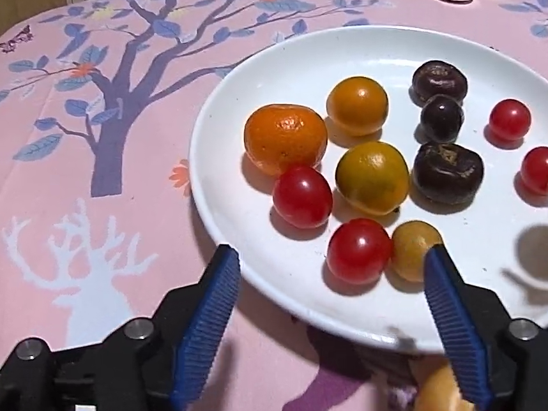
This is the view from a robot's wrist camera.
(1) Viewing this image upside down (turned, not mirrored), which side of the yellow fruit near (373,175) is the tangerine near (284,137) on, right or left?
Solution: Right.
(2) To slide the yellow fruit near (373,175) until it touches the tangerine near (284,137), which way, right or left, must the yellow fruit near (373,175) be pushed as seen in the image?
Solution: Left.
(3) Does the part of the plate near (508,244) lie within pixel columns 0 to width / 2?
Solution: No.
